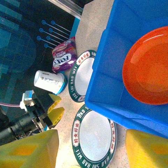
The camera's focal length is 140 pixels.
What's the horizontal offset of the bin at pixel column 117, row 81 from the tool tip in this view? Reply in plain English. From here, 6.1 centimetres right.
